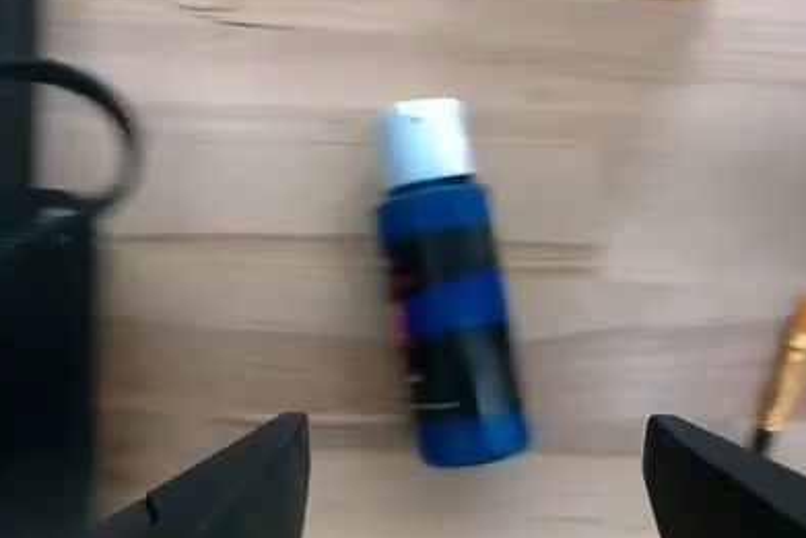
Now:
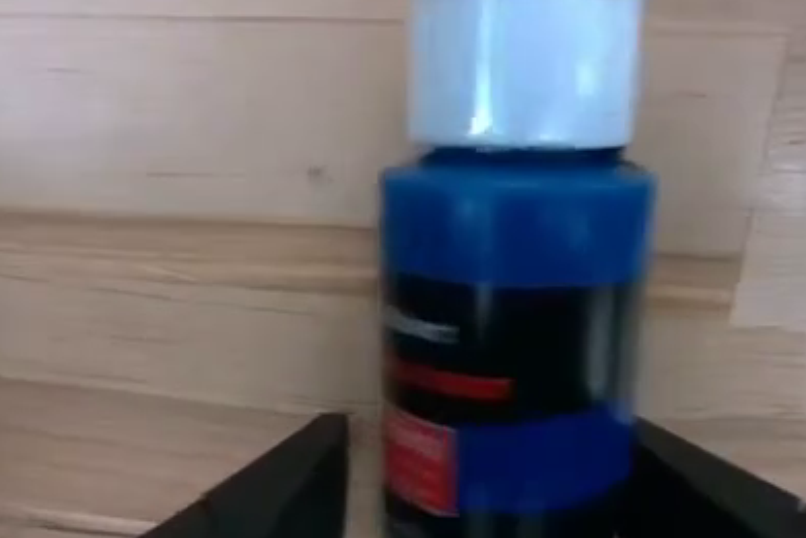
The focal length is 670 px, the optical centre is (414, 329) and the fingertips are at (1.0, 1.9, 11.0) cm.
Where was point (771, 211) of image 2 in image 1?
[610, 223]
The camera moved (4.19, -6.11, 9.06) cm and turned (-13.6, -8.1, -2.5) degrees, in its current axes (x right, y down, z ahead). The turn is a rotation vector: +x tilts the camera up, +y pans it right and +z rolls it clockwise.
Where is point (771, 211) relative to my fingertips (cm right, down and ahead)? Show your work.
In image 1: (610, 223)
Lens distortion: small
Corrected for the turn = (610, 223) rotated by (13.6, 8.1, 2.5) degrees = (746, 51)
Shift in y = 51 - 211 = -160 px
Pixels from centre = 51 - 329 = -278 px
Depth = (focal length * move down - pixels from centre * move ahead) / shift = (670 * (-6.11) - (-278) * 9.06) / (-160) = (-4093.7 - (-2518.68)) / (-160) = -1575.02 / (-160) = 9.8 cm
Right of the camera = (x - centre x) * depth / focal length = (771 - 414) * 9.8 / 670 = 5.2 cm
Down from the camera = (y - centre y) * depth / focal length = (211 - 329) * 9.8 / 670 = -1.7 cm
Offset = (right, down, depth) - fingertips = (5.2, -1.7, 9.8) - (1.0, 1.9, 11.0) = (4.2, -3.6, -1.2) cm
Would the fingertips close on that exact spot? no
